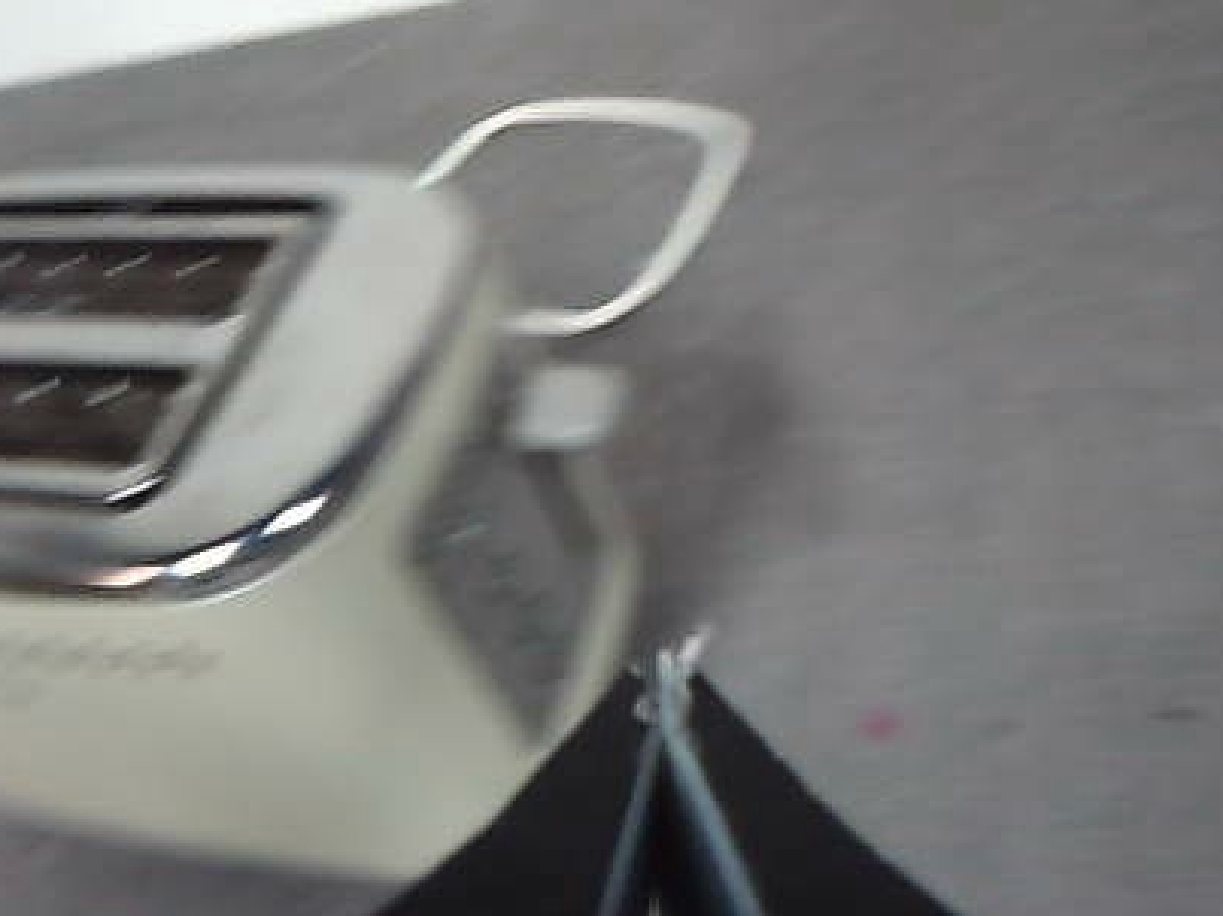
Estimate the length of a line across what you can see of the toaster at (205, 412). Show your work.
True span ≈ 21.7 cm
Edge pixels: (151, 841), (236, 167)
Span in pixels = √((236 - 151)² + (841 - 167)²) = 679 px
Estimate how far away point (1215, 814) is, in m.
0.400
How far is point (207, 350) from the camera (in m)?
0.359
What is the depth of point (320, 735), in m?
0.357
